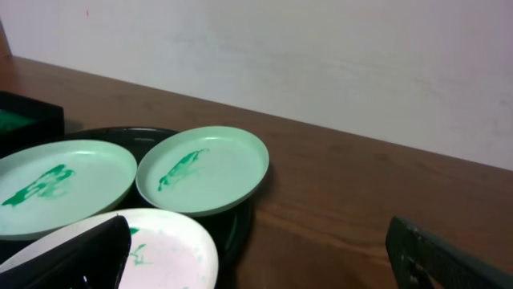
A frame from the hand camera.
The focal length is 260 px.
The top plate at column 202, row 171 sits 29.0 cm from the gripper's fingertips.
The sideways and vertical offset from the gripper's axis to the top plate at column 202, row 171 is 7.6 cm to the left and 12.1 cm down.
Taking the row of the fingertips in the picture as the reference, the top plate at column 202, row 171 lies above it.
